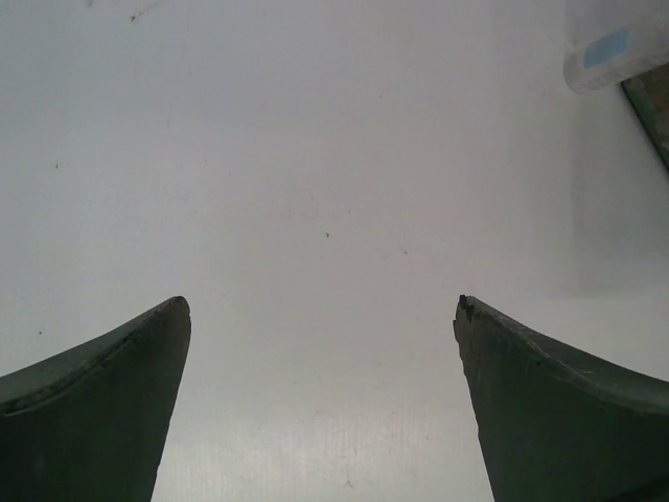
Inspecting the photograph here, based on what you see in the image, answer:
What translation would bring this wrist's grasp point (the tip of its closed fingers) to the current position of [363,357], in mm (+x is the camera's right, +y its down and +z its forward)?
(26, 64, 198)

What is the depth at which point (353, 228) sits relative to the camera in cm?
34.5

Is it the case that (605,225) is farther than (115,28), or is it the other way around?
(605,225)

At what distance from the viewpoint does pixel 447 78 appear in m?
0.37

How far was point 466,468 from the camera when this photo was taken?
379mm

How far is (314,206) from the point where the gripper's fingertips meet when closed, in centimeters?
19.2

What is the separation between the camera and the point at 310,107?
1.093ft

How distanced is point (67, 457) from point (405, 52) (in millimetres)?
358

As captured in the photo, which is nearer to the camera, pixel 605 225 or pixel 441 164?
pixel 441 164

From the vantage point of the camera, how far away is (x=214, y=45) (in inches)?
12.22

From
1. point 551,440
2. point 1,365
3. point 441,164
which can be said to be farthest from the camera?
point 441,164

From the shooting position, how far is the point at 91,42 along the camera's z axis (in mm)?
284

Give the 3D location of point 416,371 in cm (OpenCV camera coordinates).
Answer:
(6.6, 9.7, 36.3)

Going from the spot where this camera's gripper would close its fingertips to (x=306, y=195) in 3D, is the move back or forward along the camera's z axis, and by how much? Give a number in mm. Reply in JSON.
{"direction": "forward", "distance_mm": 183}

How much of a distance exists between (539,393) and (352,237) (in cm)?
25.8

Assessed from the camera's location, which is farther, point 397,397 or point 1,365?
point 397,397

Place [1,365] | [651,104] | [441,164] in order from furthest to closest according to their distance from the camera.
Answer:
1. [651,104]
2. [441,164]
3. [1,365]

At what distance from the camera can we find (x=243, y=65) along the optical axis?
31.6 cm

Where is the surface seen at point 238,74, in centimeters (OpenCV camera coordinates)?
(-6.8, -12.5, 31.6)

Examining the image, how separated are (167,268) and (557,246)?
33.5 centimetres

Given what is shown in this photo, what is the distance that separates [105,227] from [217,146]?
92 millimetres

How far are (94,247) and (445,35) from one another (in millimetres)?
315

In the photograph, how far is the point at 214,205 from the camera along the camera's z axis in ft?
1.02

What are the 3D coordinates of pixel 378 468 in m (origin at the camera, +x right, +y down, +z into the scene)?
(0.035, 0.170, 0.352)

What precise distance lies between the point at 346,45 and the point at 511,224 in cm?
20.4

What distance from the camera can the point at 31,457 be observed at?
2.69 inches

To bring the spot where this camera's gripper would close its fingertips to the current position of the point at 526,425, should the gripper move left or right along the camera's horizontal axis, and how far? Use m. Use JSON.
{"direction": "right", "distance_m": 0.046}
